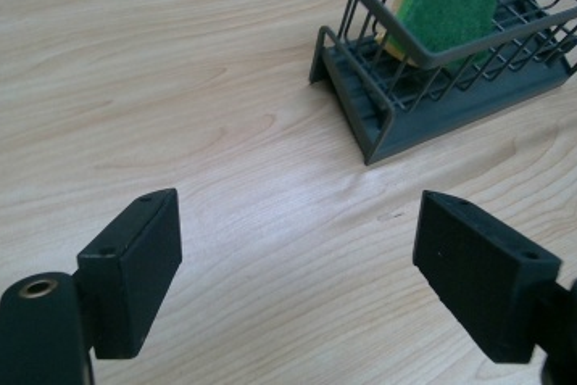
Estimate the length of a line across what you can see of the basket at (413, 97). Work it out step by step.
Physical size ≈ 23.7 cm
Edges: (310, 81), (564, 81)
Size in pixels = 564 − 310 = 254 px
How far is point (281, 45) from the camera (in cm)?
32.5
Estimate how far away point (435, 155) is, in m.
0.282
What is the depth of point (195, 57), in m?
0.309
